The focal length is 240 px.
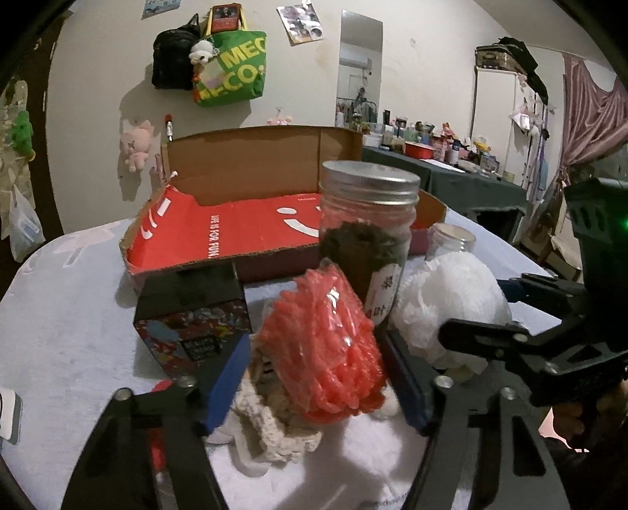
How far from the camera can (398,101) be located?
121.0 centimetres

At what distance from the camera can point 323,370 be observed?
0.264 feet

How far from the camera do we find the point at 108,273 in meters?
0.225

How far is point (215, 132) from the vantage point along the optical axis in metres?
0.336

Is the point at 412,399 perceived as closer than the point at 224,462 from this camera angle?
Yes

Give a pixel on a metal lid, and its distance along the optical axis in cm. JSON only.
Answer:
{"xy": [370, 182], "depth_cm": 10.4}

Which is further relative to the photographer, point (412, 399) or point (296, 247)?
point (296, 247)

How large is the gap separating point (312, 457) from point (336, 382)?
7.1 centimetres

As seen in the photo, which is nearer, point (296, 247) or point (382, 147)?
point (296, 247)

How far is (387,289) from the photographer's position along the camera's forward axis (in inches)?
5.45

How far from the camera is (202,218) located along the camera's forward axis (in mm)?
354

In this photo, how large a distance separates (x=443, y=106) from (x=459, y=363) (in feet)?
6.485

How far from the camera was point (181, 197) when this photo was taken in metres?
0.352

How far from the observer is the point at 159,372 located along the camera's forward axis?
0.139 m

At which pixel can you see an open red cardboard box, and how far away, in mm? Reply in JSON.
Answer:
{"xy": [251, 230], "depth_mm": 318}

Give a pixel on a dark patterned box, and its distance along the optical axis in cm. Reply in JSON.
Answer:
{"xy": [192, 322], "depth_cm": 11.7}

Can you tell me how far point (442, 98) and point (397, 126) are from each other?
0.737 meters

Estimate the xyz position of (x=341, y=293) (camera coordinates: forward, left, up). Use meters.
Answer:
(0.102, -0.012, -0.009)

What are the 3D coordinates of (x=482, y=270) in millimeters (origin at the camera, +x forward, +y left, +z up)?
(122, -104, 1)

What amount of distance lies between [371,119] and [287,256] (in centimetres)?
144.5
